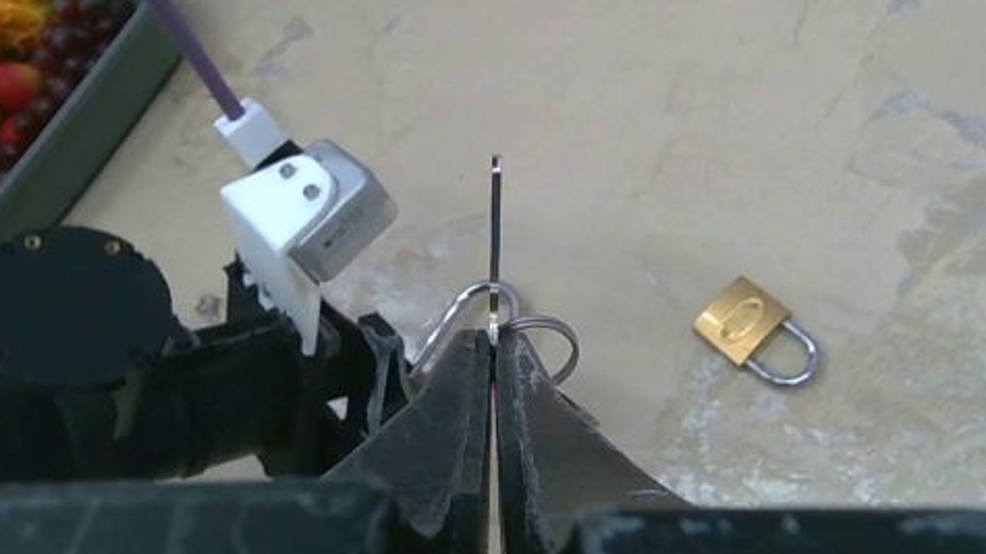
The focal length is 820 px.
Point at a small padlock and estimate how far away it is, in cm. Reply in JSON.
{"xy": [746, 318], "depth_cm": 39.3}
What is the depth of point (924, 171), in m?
0.408
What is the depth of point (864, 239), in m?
0.403
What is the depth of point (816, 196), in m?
0.422
